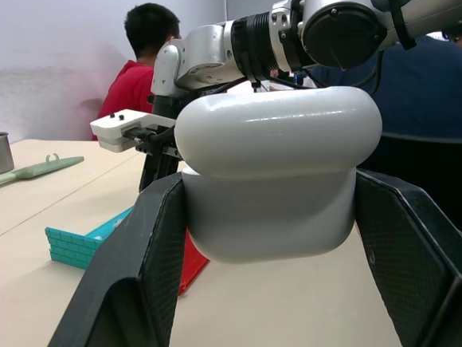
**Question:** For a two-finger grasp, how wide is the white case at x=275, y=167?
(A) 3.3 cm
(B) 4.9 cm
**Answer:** B

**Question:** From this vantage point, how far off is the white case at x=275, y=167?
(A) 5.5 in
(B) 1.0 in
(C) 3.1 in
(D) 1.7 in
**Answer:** C

